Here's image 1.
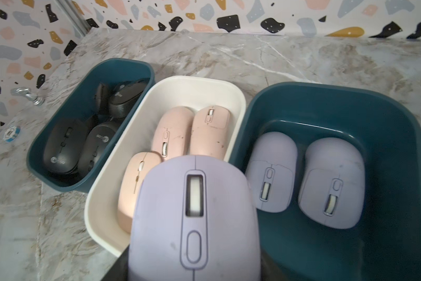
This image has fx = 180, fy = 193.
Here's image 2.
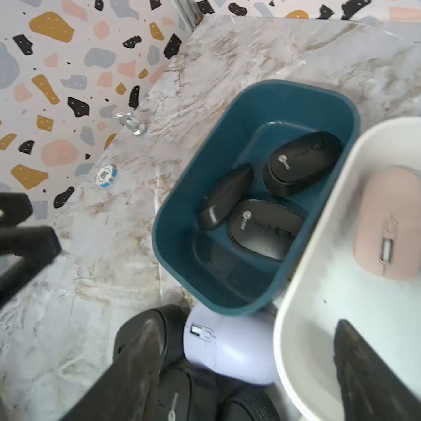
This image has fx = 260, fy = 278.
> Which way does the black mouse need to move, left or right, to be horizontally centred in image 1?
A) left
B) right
B
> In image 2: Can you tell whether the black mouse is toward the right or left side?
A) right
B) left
A
